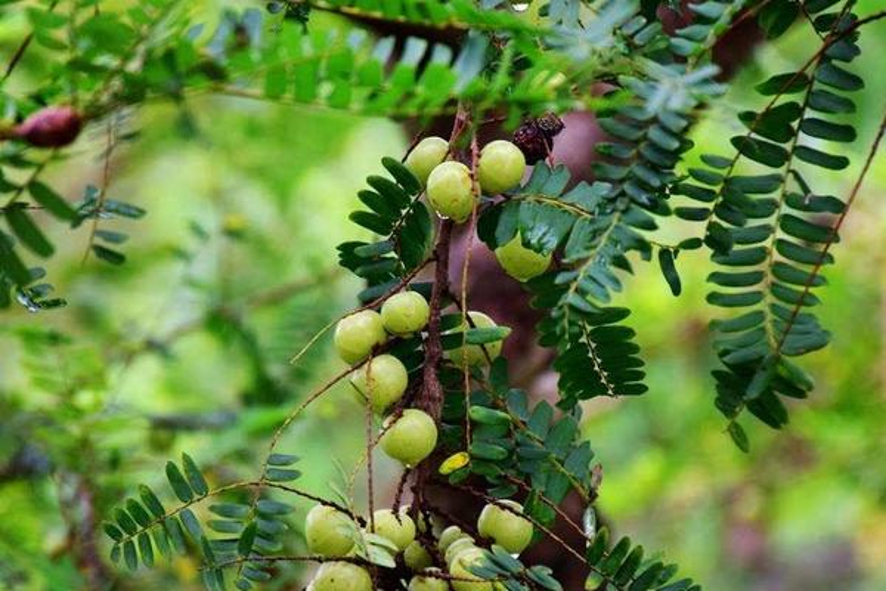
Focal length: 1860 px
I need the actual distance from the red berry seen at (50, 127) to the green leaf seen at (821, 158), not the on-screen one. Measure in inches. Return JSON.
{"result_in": 11.6}
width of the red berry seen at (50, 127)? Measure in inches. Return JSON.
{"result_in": 0.5}
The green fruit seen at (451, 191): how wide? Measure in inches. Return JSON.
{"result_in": 0.9}
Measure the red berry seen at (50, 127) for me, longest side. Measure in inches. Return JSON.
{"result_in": 0.9}
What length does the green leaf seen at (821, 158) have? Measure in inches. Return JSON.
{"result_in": 0.8}
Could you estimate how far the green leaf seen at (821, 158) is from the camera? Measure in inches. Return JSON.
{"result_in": 28.2}
